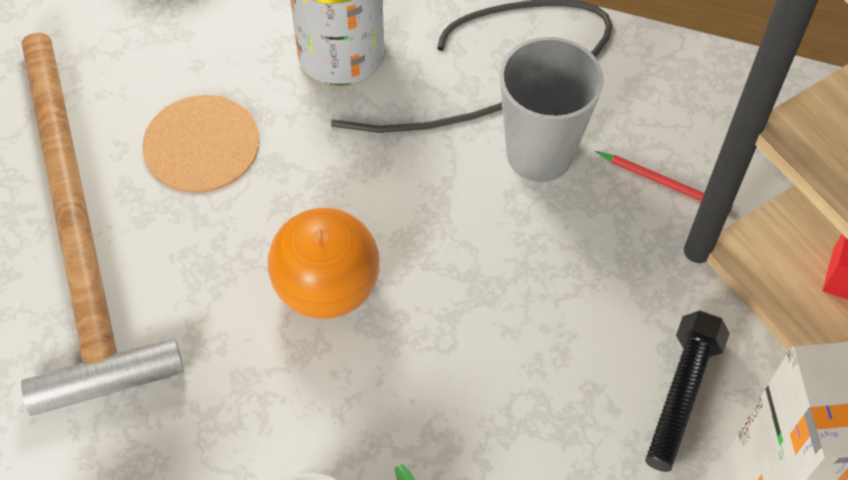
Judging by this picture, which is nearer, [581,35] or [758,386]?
[758,386]

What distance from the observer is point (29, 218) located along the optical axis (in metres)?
0.950

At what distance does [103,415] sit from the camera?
86.6 centimetres

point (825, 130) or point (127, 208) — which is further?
point (127, 208)

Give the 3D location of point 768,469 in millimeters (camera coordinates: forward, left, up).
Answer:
(761, -216, -144)

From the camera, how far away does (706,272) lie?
92.9cm

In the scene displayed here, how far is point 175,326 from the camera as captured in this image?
90.3 cm

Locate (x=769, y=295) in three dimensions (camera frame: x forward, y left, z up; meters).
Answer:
(0.906, -0.258, -0.041)

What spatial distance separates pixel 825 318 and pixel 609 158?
208mm

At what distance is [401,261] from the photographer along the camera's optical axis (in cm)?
93.2

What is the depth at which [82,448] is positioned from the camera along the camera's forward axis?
2.801 ft

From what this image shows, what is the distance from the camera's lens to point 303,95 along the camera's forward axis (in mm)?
1013

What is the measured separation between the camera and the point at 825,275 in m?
0.915

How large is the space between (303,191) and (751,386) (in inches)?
14.68

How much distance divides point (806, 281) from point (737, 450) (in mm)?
162

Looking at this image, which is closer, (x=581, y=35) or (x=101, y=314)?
(x=101, y=314)

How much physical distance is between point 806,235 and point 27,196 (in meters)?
0.609

